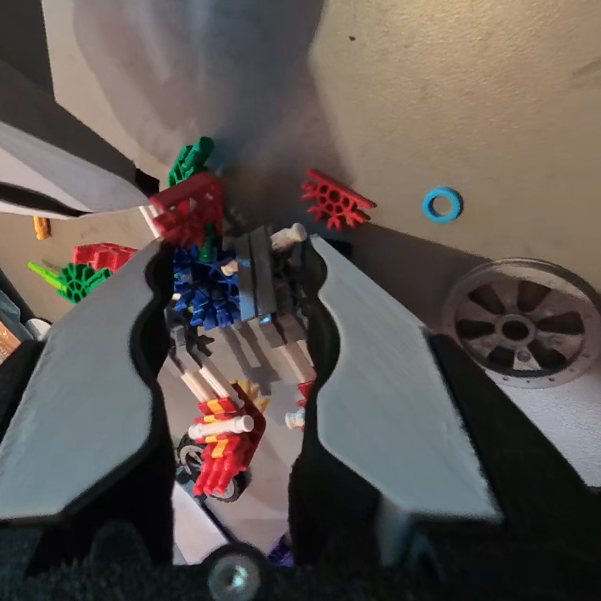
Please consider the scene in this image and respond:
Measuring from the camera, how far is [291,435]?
21.4cm

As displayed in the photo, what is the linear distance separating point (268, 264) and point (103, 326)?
2.40 inches

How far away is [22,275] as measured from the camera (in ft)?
0.872

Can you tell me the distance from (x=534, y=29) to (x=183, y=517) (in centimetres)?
31.7

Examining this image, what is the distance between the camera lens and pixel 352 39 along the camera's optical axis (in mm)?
120

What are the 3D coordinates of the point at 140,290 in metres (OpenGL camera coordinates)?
(-0.039, 0.002, -0.103)

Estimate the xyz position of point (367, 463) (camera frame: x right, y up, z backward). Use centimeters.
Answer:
(0.9, -2.4, -7.1)

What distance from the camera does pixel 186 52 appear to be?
0.469 ft

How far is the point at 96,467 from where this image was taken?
0.064 meters

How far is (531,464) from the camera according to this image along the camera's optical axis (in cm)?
7.4

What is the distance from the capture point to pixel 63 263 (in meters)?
0.237

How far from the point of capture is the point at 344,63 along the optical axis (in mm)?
124

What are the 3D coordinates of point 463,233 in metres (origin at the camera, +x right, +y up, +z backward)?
(0.044, 0.019, -0.133)

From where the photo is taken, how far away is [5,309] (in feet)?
0.941
